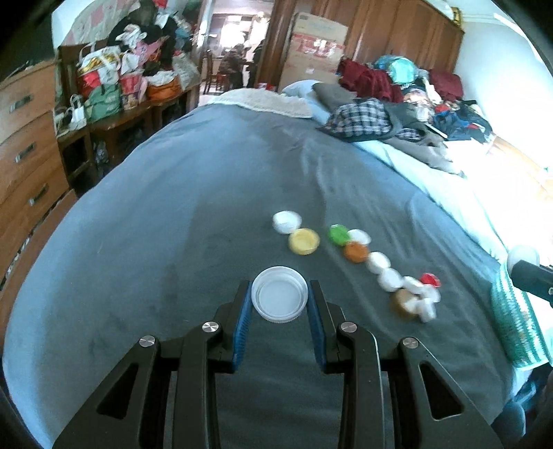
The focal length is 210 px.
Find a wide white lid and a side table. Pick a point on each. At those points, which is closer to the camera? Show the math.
Wide white lid: at (279, 298), depth ≈ 11.2 cm
Side table: at (120, 120), depth ≈ 69.7 cm
Comparison: 11.2 < 69.7
Closer to the camera: wide white lid
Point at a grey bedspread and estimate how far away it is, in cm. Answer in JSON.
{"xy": [172, 224], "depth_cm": 21.9}
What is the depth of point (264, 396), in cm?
12.0
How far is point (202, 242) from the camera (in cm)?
21.2
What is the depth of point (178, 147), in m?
0.342
